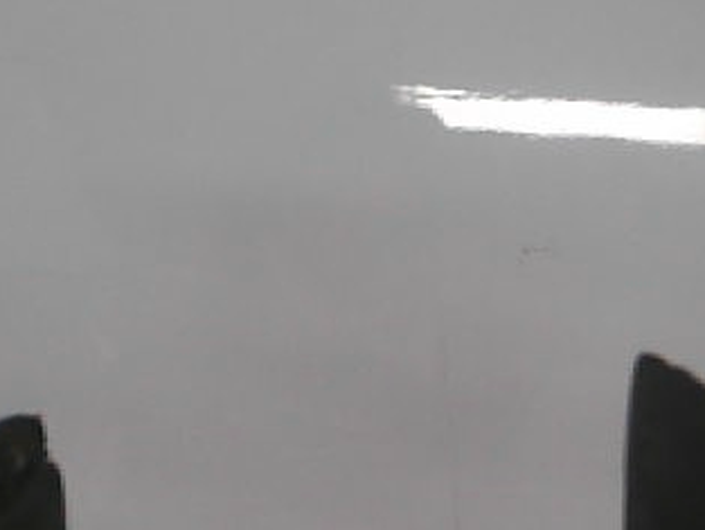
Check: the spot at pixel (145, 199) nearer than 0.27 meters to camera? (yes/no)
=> no
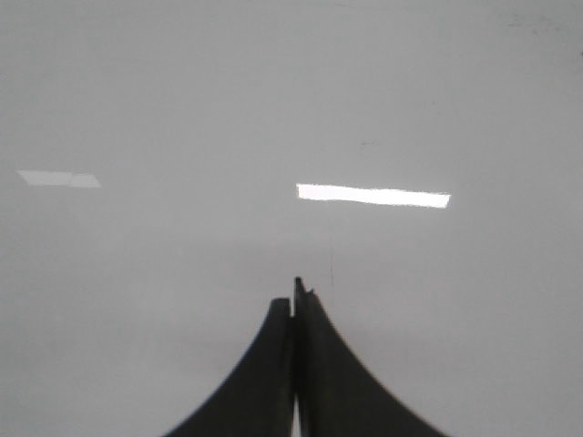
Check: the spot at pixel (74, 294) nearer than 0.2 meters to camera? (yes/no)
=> no
